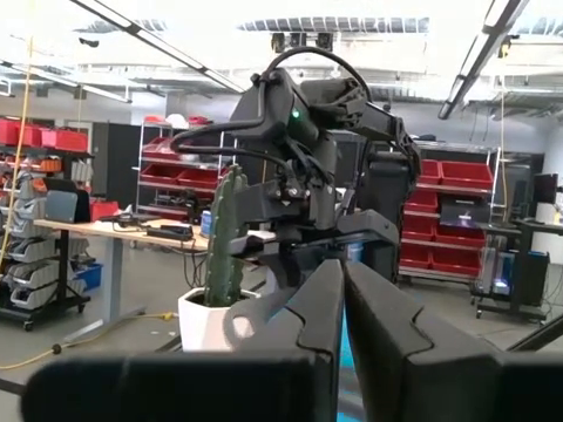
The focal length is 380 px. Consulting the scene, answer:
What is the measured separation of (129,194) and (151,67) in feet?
5.57

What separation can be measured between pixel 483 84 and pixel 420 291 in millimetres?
2546

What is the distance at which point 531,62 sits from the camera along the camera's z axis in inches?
146.96

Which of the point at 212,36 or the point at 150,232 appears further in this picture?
the point at 212,36

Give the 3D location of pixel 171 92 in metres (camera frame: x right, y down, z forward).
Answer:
(-1.505, -1.647, 5.380)

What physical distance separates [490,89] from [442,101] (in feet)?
1.87

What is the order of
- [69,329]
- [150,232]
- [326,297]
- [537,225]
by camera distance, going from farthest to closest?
1. [537,225]
2. [69,329]
3. [150,232]
4. [326,297]

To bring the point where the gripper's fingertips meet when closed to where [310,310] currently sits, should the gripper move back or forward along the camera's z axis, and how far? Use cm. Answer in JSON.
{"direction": "back", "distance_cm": 3.5}

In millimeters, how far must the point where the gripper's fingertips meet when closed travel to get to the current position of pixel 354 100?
334

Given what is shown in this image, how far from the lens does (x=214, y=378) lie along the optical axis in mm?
35

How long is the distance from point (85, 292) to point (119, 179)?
7.821 feet

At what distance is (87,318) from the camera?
290.1 centimetres

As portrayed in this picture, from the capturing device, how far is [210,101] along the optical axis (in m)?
5.32

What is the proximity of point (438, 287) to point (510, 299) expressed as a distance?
2.873 ft

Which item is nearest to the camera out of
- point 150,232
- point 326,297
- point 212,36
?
point 326,297

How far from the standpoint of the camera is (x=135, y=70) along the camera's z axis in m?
5.16

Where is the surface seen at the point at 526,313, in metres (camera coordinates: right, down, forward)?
(2.378, 0.999, 3.490)

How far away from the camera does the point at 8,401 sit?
190.9 cm

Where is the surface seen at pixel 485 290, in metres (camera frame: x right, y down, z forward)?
(2.197, 0.855, 3.920)

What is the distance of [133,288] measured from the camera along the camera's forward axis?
361.1 centimetres

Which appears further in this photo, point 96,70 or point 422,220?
point 96,70

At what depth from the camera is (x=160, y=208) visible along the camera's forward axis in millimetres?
5002

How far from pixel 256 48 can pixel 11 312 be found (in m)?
3.35

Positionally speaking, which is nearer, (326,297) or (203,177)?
(326,297)

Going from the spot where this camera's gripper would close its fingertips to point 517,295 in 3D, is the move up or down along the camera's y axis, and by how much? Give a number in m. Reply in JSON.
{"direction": "down", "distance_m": 0.820}

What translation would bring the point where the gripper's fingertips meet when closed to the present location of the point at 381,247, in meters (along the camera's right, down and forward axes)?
(0.081, 0.016, 0.259)

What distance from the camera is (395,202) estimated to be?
64.5 centimetres
